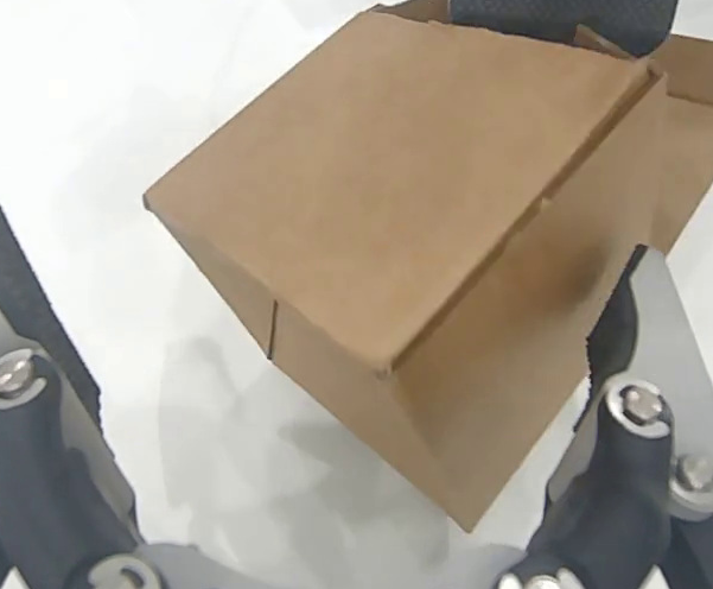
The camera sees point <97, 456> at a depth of 8 centimetres.
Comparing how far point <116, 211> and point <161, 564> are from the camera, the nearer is point <161, 564>.
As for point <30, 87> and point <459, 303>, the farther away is point <30, 87>.
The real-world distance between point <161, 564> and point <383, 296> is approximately 5 centimetres.
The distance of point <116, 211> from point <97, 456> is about 16 centimetres.
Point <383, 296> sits 10 centimetres from the camera.
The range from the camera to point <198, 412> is 19 centimetres.
